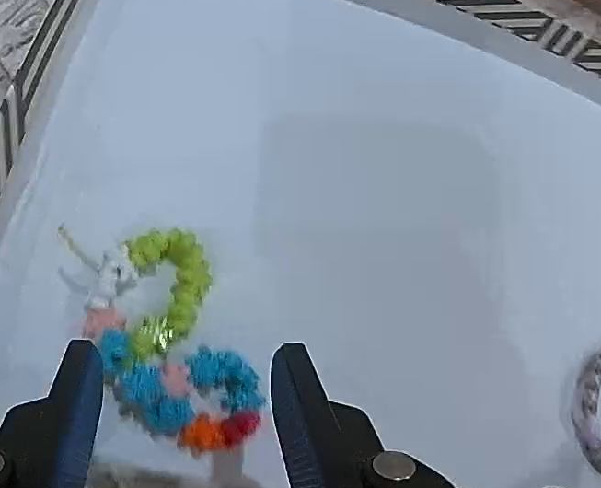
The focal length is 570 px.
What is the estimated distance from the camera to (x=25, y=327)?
0.522 ft

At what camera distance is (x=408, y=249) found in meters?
0.214

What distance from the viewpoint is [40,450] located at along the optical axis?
0.253ft

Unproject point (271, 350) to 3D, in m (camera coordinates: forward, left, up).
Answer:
(0.182, 0.009, -0.034)

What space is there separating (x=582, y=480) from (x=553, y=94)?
0.644 ft

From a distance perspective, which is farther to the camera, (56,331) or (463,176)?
(463,176)

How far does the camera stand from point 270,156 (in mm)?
210

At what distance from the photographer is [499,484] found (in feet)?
0.621

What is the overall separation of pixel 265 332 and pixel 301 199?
0.052 meters

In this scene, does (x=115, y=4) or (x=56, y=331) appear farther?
(x=115, y=4)

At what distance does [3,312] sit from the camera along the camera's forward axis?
0.158 meters

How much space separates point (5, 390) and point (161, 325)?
2.05 inches

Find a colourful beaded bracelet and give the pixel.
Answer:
(173, 352)

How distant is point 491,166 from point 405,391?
11.2 centimetres

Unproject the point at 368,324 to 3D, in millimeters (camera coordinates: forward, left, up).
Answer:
(196, -24, -28)

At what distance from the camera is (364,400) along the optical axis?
185 millimetres

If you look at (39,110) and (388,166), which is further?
(388,166)

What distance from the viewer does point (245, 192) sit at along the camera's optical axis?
20.1 centimetres
